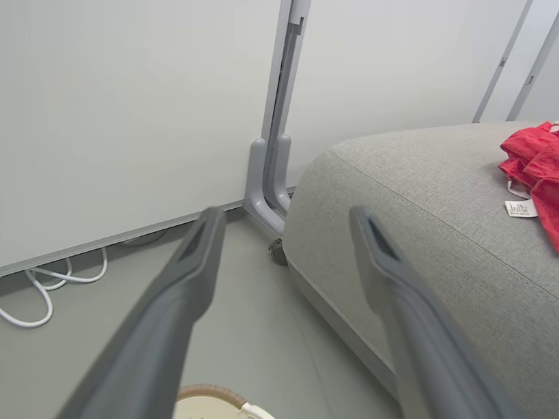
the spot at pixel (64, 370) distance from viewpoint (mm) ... 511
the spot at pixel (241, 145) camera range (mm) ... 730
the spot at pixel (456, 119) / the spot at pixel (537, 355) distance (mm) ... 1189
